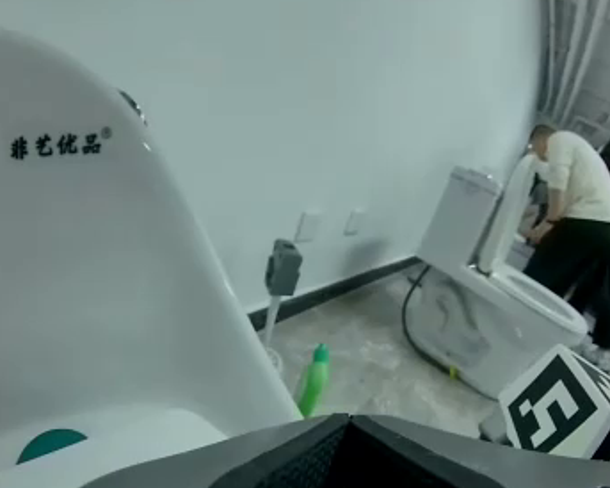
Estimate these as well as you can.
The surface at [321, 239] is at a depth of 880 millimetres.
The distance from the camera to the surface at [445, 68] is 916 millimetres.
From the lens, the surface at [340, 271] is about 1071 millimetres away.
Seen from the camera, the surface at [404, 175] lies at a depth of 1078 millimetres.
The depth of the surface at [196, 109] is 454 millimetres.
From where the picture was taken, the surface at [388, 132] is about 868 millimetres away.
